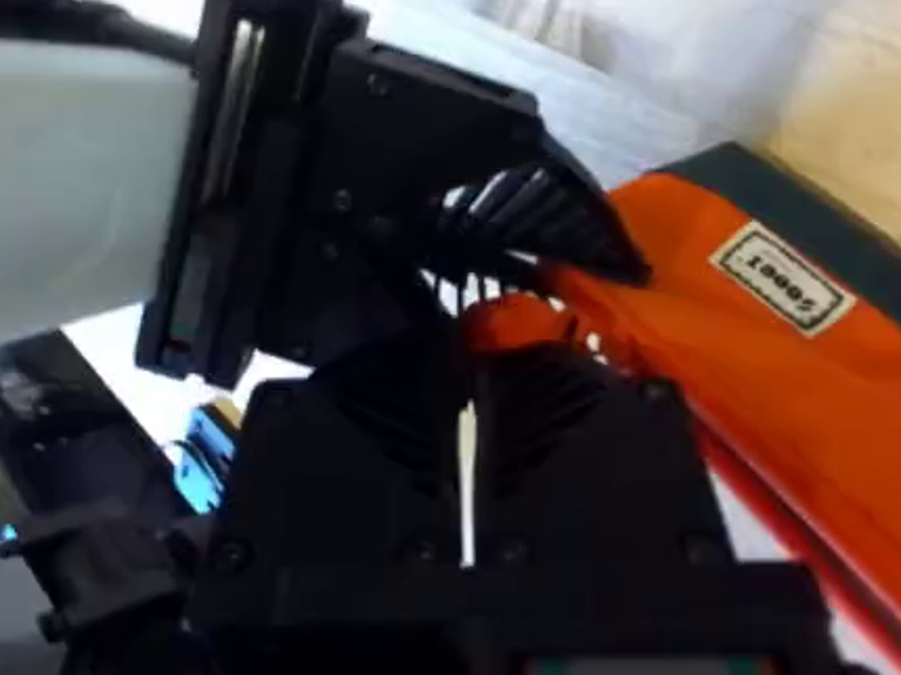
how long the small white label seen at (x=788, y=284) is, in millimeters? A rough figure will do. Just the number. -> 37
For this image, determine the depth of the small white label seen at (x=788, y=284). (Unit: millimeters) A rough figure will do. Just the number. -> 220
